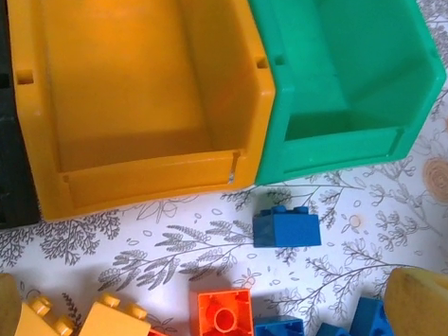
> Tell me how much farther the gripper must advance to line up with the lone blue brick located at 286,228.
110 millimetres
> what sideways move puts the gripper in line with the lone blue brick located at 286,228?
Right by 53 millimetres
